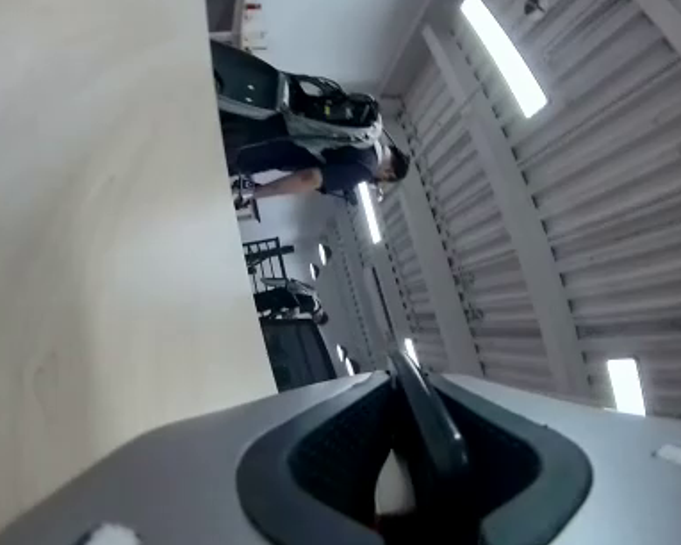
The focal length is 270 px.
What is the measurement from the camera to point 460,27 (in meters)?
2.153

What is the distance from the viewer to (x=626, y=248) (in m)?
1.274

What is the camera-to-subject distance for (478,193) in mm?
2673

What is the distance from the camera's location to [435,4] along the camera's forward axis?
2.031m

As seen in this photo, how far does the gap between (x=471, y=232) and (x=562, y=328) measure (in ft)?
5.057

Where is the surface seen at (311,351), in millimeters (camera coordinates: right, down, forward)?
(-152, 395, 1350)

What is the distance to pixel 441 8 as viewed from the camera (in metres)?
2.076

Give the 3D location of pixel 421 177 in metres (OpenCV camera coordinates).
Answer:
(1.175, -1.425, 3.695)

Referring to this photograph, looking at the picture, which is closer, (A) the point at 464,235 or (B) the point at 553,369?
(B) the point at 553,369

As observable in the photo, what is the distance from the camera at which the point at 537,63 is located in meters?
1.496

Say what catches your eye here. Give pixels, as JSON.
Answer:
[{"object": "ribbed ceiling", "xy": [672, 116]}]

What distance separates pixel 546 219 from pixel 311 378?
7.535 ft

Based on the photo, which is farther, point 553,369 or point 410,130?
point 410,130

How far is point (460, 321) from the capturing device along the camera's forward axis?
3.399m

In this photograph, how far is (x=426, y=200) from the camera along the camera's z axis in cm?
363.6

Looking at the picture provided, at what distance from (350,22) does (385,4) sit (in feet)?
1.476

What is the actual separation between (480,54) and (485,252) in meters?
2.268

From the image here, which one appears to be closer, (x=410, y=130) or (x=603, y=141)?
(x=603, y=141)
